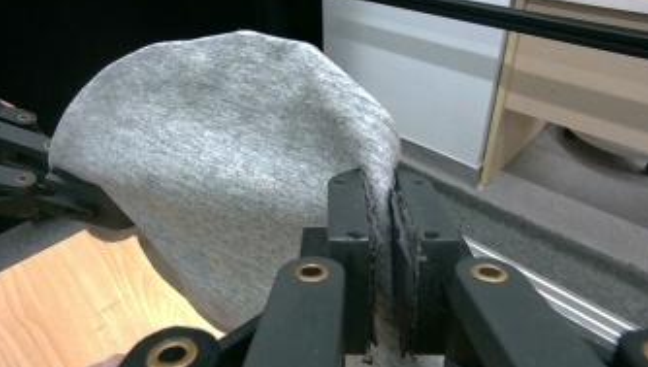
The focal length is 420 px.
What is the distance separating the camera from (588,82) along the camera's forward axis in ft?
3.628

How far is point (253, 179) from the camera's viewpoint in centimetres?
13.2

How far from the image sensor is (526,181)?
1492mm

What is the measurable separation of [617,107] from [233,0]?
1.212 m

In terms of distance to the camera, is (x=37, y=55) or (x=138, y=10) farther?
(x=138, y=10)

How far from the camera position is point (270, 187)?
0.128 m

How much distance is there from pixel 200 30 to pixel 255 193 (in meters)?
1.437

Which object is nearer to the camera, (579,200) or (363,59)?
(579,200)

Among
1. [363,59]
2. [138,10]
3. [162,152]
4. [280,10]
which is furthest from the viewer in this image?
[363,59]

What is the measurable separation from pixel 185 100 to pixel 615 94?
124.8cm

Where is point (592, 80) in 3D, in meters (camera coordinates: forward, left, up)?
(1.099, -0.725, 0.277)

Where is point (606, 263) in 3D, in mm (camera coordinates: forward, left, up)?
(1180, -815, -230)

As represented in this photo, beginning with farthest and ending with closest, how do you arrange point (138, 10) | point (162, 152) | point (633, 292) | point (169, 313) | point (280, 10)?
point (280, 10)
point (138, 10)
point (633, 292)
point (169, 313)
point (162, 152)

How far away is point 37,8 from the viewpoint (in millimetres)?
1115

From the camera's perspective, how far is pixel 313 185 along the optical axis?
0.122m

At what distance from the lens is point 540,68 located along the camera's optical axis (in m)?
1.183

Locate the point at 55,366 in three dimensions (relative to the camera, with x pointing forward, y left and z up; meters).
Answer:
(0.416, 0.258, -0.176)

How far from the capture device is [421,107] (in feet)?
4.960

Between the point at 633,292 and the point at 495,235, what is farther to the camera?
the point at 495,235

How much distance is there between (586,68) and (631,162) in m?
0.674

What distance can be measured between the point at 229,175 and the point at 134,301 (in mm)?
401

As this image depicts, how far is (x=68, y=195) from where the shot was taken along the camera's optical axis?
0.195 metres

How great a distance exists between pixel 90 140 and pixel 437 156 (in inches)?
58.45
